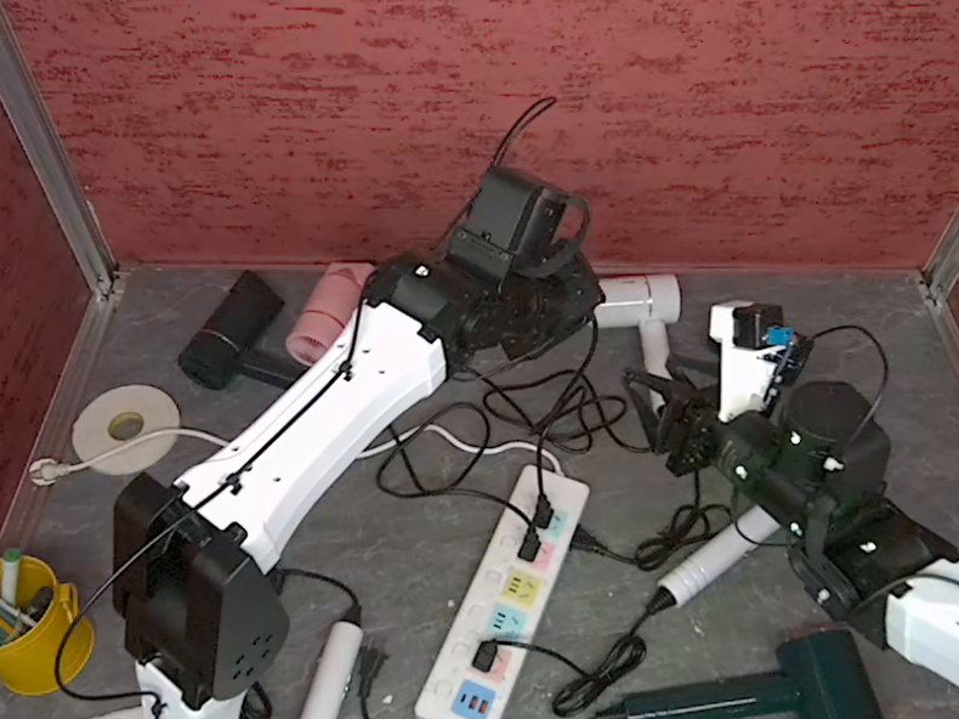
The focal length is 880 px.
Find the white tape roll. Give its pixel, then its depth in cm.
(112, 414), 107.2 cm
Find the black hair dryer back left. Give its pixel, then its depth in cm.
(216, 351), 107.4 cm
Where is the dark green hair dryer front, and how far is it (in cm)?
(821, 671), 83.5 cm
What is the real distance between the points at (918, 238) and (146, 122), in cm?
103.8
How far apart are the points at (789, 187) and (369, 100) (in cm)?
55.2
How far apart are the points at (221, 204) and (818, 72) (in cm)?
76.9
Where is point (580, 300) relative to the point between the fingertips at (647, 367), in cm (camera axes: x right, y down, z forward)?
-6.6, -5.6, -5.8
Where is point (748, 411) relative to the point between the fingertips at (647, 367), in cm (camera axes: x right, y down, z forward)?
6.3, 3.3, -8.9
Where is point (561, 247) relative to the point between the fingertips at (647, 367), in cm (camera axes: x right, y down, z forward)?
-8.2, -10.1, -5.4
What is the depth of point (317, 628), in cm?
90.4
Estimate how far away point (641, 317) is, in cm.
112.8
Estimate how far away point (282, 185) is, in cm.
115.3
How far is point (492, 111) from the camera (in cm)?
105.5
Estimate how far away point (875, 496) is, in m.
0.620
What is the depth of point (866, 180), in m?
1.143
